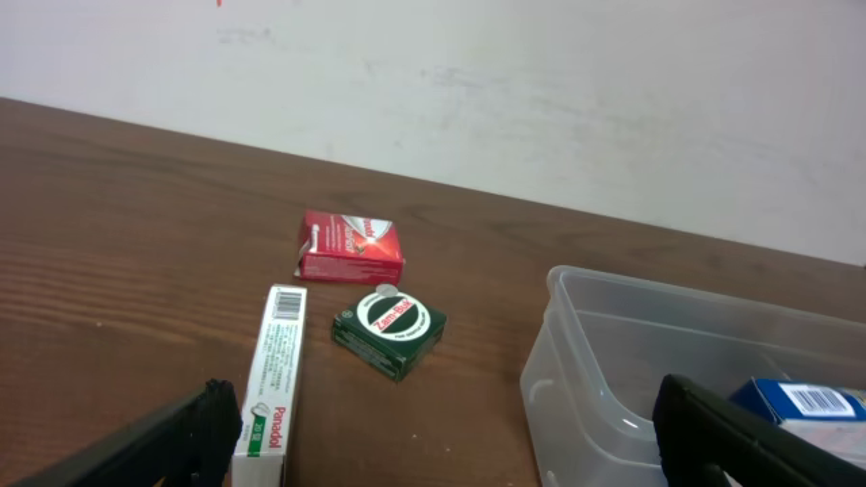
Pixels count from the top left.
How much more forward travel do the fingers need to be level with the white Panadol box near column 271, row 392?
9.6 centimetres.
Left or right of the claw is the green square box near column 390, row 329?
Left.
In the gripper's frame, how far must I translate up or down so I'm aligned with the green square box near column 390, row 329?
Down: 12.3 centimetres.
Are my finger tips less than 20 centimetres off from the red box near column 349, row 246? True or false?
False.
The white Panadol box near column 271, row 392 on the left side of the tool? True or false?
True.
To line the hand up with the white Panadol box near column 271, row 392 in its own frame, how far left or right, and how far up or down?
Left: 8.3 centimetres and down: 9.3 centimetres.
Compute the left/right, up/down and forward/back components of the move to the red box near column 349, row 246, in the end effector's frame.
Left: 7.6 centimetres, down: 9.9 centimetres and forward: 27.4 centimetres.
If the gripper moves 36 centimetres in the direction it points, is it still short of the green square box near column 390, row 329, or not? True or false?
False.
